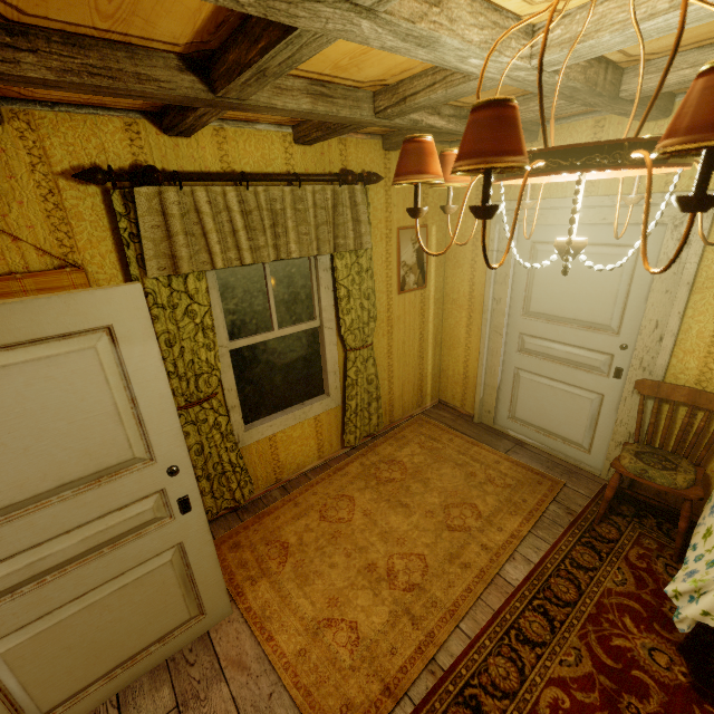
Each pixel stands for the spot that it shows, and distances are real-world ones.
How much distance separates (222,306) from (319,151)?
138 centimetres

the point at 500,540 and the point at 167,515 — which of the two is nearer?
the point at 167,515

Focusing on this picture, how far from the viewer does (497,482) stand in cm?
323

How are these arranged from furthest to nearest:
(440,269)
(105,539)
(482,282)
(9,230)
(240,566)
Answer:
(440,269) > (482,282) > (240,566) > (9,230) > (105,539)

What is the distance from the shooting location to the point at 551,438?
3.57 m

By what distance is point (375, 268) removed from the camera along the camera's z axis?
334 cm

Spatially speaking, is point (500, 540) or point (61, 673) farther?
point (500, 540)

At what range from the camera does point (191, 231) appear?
2.16 meters

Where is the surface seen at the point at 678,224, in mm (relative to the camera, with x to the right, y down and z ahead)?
(2139, -879, 2373)

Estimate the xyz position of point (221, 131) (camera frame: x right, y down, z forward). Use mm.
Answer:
(-856, -1426, 2254)

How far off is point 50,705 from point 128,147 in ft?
9.39

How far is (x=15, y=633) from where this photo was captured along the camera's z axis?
5.08 feet

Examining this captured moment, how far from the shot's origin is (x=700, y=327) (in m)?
2.43

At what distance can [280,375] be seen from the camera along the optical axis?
313cm

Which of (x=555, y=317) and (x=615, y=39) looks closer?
(x=615, y=39)

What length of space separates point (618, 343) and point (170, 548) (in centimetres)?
345

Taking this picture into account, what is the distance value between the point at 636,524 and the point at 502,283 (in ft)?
7.40

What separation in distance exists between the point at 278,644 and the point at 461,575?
48.9 inches

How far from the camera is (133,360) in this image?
153 cm

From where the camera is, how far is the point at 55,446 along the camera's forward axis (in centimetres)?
144

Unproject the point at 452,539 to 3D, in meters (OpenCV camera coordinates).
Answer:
(0.72, 1.38, 2.71)

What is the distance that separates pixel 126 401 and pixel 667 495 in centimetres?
385

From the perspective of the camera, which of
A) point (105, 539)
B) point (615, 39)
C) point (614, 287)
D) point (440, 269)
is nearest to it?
point (615, 39)
